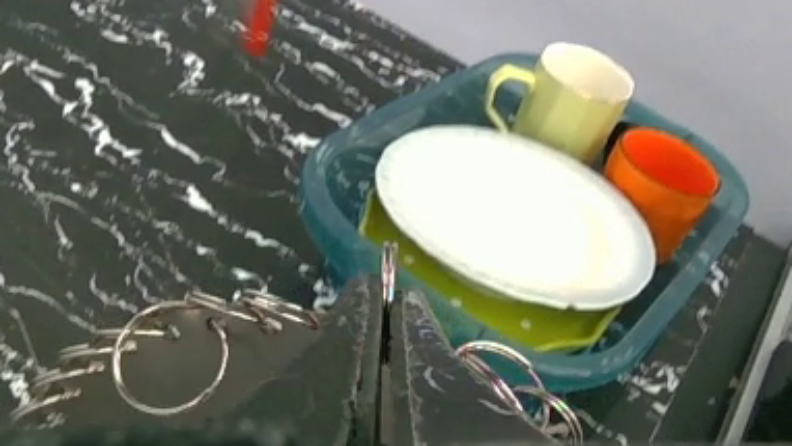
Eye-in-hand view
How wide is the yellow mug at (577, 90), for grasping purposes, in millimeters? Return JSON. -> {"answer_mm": 109}
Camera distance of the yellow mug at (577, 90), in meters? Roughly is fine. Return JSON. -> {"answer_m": 0.66}
